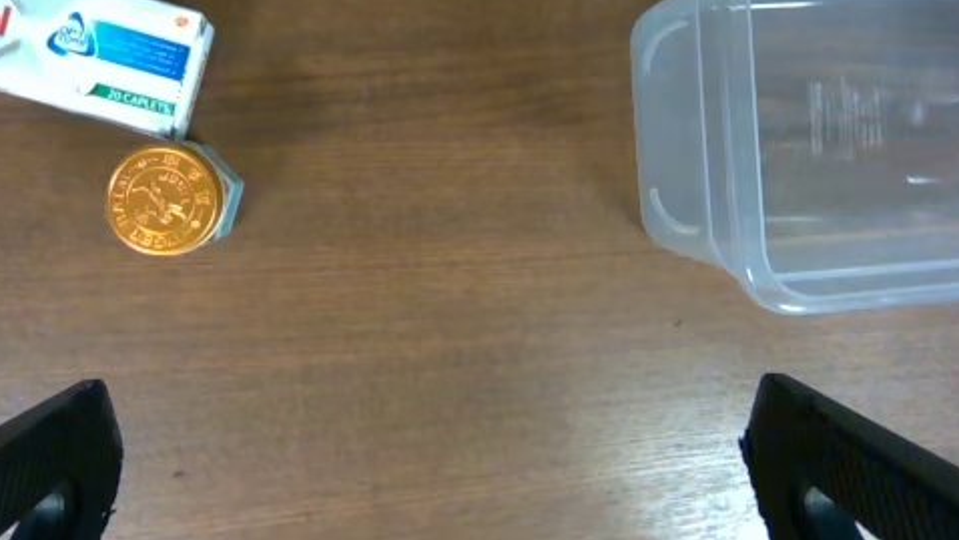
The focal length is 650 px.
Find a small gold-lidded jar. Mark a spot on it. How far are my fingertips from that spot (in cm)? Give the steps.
Where the fingertips would meet: at (433, 413), depth ≈ 9.5 cm
Small gold-lidded jar: at (171, 187), depth ≈ 22.6 cm
Ahead = object depth - fingertip depth = 22.6 - 9.5 = 13.1 cm
Right of the fingertips ≈ -9.2 cm
Down from the fingertips ≈ -3.2 cm
Distance = √(ahead² + right² + down²) = √(13.1² + (-9.2)² + (-3.2)²) = 16.3 cm
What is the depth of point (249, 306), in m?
0.282
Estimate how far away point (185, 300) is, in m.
0.279
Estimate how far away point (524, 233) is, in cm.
29.9
